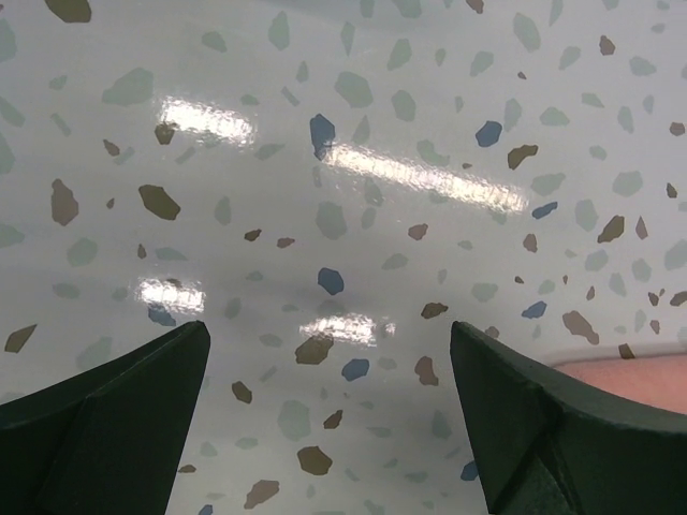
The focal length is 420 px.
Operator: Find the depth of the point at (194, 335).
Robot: Looks like 13.4 centimetres.
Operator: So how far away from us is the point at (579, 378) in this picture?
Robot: Depth: 24.0 centimetres.
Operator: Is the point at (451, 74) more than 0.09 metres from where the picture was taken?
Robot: Yes.
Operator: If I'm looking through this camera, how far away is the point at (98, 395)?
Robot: Estimated at 8.3 centimetres.
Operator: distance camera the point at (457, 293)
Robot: About 23.2 centimetres from the camera.
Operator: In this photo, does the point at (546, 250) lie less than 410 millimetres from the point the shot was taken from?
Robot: Yes.
